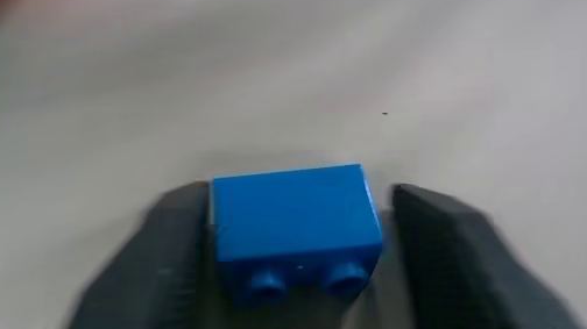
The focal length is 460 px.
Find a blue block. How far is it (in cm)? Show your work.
Position in the image: (291, 227)
Opposite edges: (217, 241), (380, 228)
Apparent size = √((380 − 217)² + (241 − 228)²) = 164 px
True size ≈ 3.1 cm
Distance from the camera = focal length × true size / apparent size = 460 × 3.1 / 164 = 8.7 cm
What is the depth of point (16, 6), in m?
0.172
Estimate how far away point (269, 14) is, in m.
0.159
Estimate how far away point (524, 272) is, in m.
0.069
